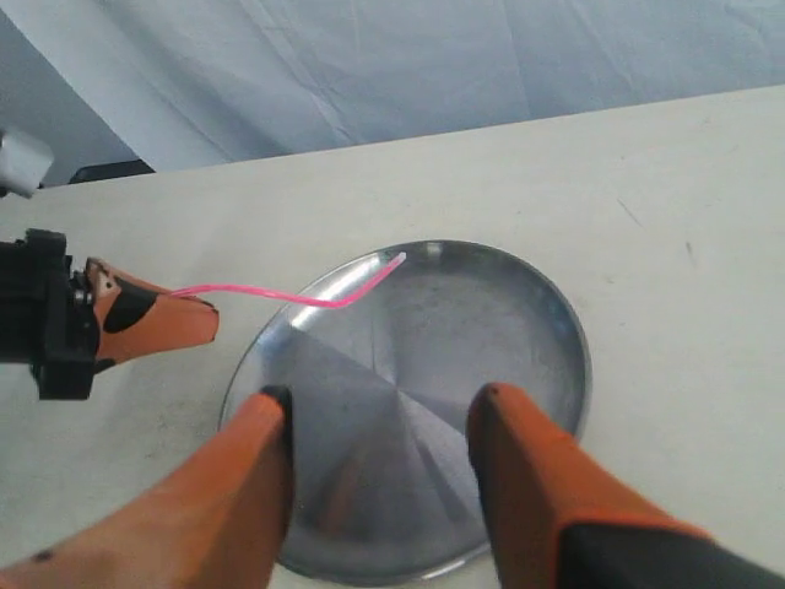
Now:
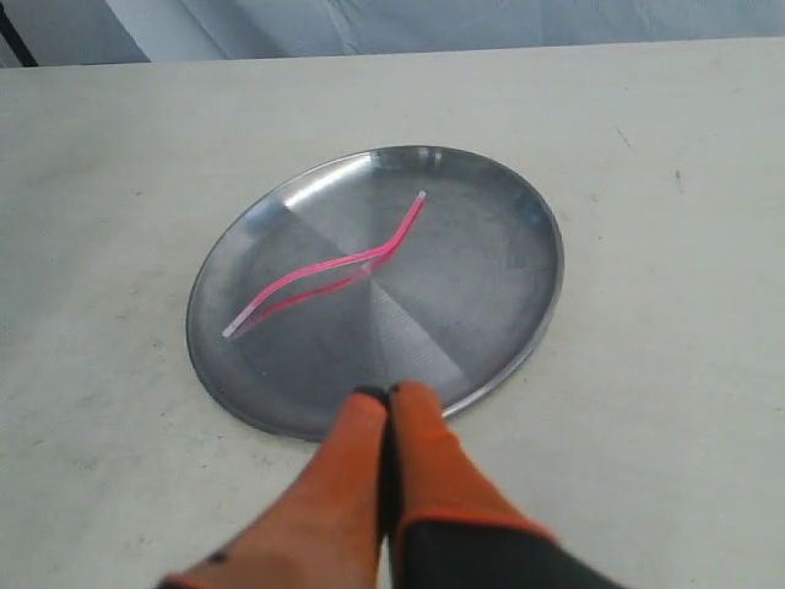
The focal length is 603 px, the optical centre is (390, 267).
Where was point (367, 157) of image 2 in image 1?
[374, 258]
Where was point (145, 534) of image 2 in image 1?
out of view
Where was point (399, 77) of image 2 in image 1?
[395, 166]
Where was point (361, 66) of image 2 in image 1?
[356, 158]
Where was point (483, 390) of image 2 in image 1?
hidden
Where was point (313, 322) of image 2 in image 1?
[344, 444]
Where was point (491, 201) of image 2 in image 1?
[505, 293]
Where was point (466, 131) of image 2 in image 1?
[469, 217]
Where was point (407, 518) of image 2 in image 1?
on the gripper
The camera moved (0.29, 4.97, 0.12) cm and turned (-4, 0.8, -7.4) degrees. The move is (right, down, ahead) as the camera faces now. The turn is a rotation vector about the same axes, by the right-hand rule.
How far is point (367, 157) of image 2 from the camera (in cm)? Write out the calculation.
Same point in image 1: (374, 258)
Lens distortion: small
Without the rotation = (374, 258) rotated by (4, -0.8, 7.4) degrees = (370, 213)
Disparity in y = 213 − 157 = 56 px
Pixels from centre = 213 − 267 = -54 px
Depth = (focal length × move down − pixels from centre × move ahead) ÷ disparity = (603 × 4.97 − (-54) × 0.12) ÷ 56 = (2996.91 − (-6.48)) ÷ 56 = 3003.39 ÷ 56 = 53.6 cm
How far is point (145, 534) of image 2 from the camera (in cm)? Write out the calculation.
Same point in image 1: out of view, so can't triangulate
Estimated depth ≈ 35.0 cm
